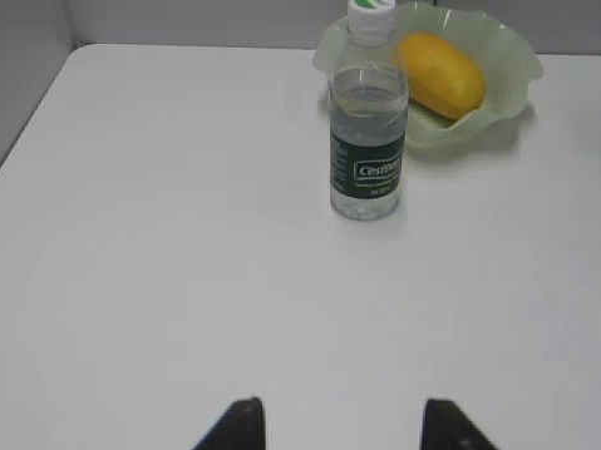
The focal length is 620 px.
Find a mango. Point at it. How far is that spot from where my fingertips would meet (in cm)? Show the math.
Where the fingertips would meet: pixel (339, 440), depth ~ 12.0 cm
Mango: pixel (439, 74), depth ~ 57.9 cm
Ahead = object depth - fingertip depth = 57.9 - 12.0 = 45.9 cm
Right of the fingertips ~ 10.2 cm
Down from the fingertips ~ -22.2 cm
Total distance = sqrt(ahead**2 + right**2 + down**2) = sqrt(45.9**2 + 10.2**2 + (-22.2)**2) = 52.0 cm
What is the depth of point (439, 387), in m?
0.408
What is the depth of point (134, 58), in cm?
67.7
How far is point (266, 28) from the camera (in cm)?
67.8
